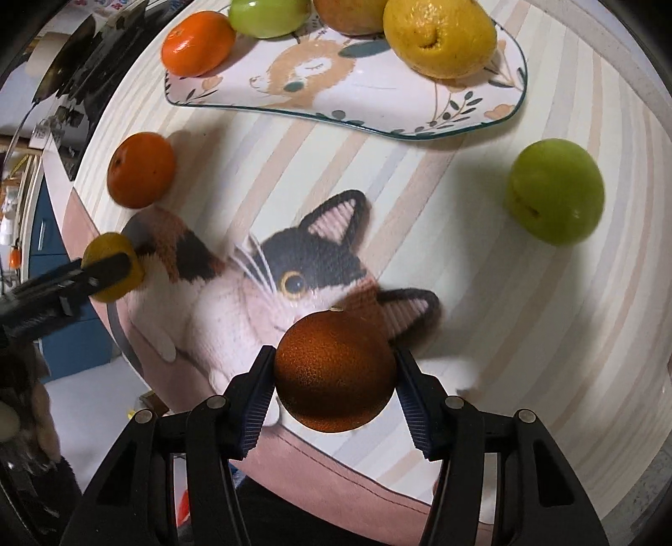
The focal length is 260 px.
- Were this image turned on its side clockwise, would the brown fruit @ (334,364) be shown below or above the green fruit @ (540,171)?
[a] below
[b] above
- b
- If the items were listed from top to bottom as they appear in the image, would the green fruit @ (540,171) come after the brown fruit @ (334,364)?
[a] yes
[b] no
- b
- After a 90-degree clockwise rotation of the image, is the brown fruit @ (334,364) positioned above or below the green fruit @ (540,171)?
[a] below
[b] above
- b
